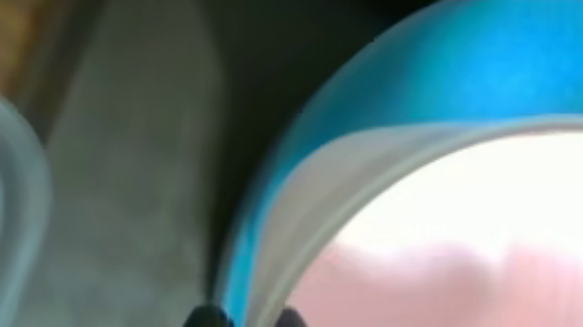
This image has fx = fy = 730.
Which sits in front relative to the camera, point x=67, y=272 or point x=383, y=319? Tell me briefly.
Answer:
Point x=383, y=319 is closest.
Calculate the distance from point x=67, y=161 to point x=216, y=136. Tell me briefly.
Answer:
It's about 47 mm.
Tell me the distance between the camera and point x=67, y=161. Tell me briefly.
Answer:
207 mm or so.
Does point x=174, y=170 sit beyond the 500 mm mark from the camera?
Answer:
No
At what distance from the camera does point x=136, y=263 appear? Tell me briefly.
Answer:
The camera is 218 mm from point x=136, y=263.
